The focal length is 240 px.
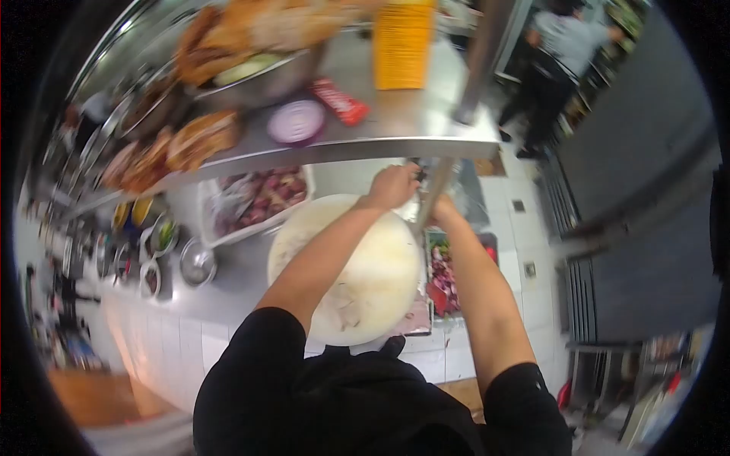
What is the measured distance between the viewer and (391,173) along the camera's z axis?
46.6cm

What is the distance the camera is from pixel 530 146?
154.8 cm

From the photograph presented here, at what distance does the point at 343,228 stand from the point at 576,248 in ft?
5.185

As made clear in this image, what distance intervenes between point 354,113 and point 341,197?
388 mm

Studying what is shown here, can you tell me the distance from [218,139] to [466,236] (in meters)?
0.410

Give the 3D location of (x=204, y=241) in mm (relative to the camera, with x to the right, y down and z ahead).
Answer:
(-494, 56, 566)

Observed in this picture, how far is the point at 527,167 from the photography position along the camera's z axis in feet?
5.330

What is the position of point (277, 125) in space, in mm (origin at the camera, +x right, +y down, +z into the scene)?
(-86, -89, 189)

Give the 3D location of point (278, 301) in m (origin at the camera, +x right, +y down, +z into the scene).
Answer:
(-0.137, 0.116, 0.312)

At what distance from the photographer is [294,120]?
0.191 m

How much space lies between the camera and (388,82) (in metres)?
0.211

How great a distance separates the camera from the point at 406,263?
1.695ft

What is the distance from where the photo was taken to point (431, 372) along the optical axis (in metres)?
1.202

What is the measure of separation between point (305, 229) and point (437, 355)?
1.147m

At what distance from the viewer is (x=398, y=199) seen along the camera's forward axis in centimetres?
45.5

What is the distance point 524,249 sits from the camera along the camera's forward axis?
4.825 ft
